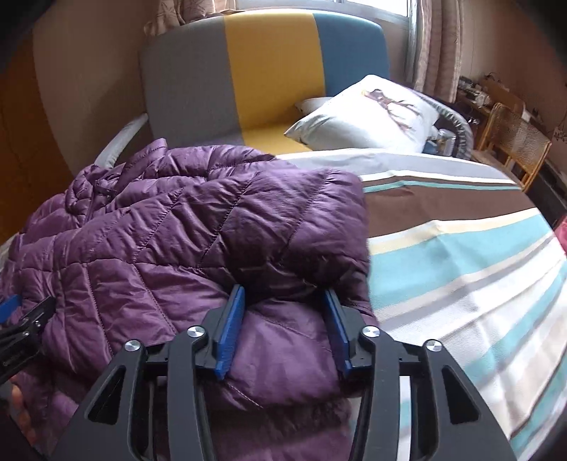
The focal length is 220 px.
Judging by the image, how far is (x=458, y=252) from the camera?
0.143m

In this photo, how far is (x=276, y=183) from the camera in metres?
0.137

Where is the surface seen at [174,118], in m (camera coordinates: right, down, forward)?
(-0.431, -0.471, 0.697)

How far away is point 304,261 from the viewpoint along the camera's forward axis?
0.348 feet

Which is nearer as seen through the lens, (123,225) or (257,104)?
(123,225)

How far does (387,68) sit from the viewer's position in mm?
726

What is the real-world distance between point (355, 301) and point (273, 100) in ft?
2.853

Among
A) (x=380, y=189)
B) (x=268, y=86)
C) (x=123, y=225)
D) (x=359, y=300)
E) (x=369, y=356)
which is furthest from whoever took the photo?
(x=268, y=86)

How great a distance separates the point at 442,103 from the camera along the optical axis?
88.1cm

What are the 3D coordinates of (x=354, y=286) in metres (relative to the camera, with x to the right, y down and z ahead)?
(0.036, 0.025, 0.105)

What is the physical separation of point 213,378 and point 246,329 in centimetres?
3.7

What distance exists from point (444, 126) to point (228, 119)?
0.851m

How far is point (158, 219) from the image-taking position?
0.442ft

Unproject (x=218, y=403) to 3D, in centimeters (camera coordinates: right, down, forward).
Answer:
(-2.7, 7.0, 7.0)

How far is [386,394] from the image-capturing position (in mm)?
46

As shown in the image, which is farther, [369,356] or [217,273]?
[217,273]

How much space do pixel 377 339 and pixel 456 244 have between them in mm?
145

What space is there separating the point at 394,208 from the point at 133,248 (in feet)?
0.694

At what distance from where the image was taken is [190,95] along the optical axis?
658 mm

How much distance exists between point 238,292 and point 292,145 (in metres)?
0.629

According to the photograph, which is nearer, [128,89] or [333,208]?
[333,208]

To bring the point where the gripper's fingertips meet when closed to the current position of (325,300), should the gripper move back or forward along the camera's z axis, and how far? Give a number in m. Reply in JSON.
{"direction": "back", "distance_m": 0.026}

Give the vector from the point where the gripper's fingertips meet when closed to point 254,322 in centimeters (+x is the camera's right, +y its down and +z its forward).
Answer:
(-1.5, 0.6, -2.6)

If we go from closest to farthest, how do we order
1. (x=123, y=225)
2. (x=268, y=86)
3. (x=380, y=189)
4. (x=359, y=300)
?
1. (x=359, y=300)
2. (x=123, y=225)
3. (x=380, y=189)
4. (x=268, y=86)

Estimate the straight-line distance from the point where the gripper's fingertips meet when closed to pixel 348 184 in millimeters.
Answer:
83

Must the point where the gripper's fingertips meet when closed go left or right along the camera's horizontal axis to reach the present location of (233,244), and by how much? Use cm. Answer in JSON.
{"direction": "left", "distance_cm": 2.8}

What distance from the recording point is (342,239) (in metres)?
0.108
